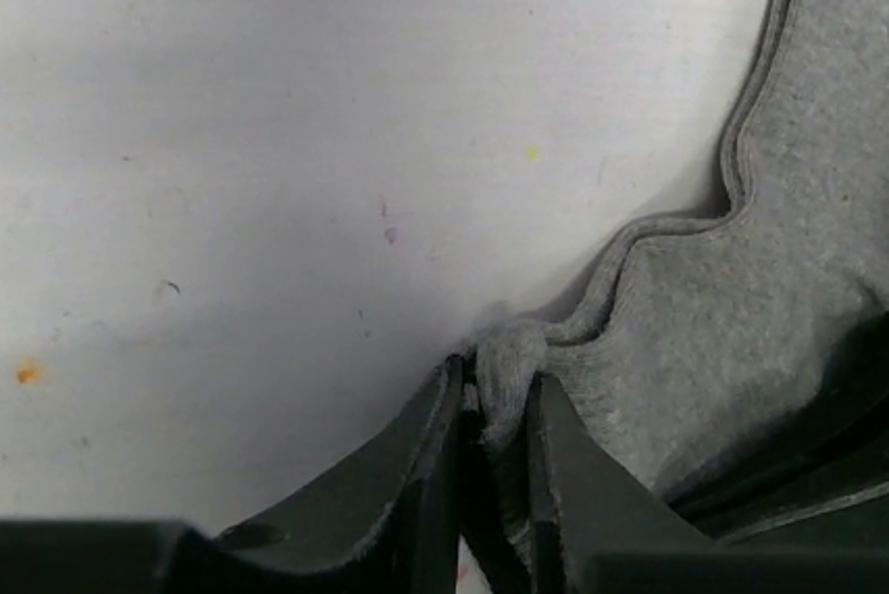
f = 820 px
What's the depth of the grey sock @ (708, 326) in this frame? [centimetres]
About 19 cm.
What's the sideways correction so the jaws line up with the grey sock @ (708, 326)? [centimetres]
Right: 5 cm.
